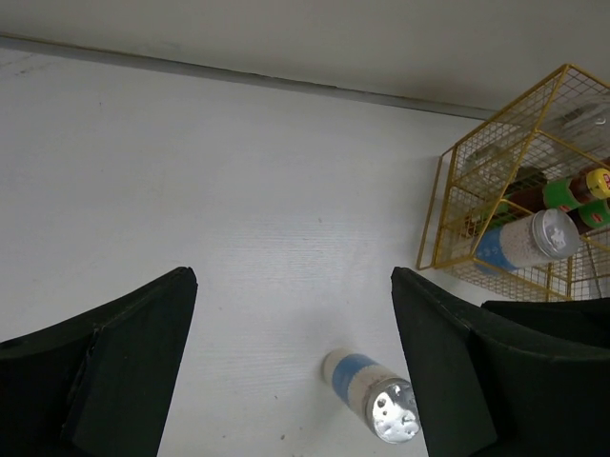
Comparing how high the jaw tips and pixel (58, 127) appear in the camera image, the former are lower.
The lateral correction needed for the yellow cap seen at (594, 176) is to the right.
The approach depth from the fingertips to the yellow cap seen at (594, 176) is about 22.1 centimetres.
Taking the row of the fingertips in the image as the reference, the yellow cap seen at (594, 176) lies above it.
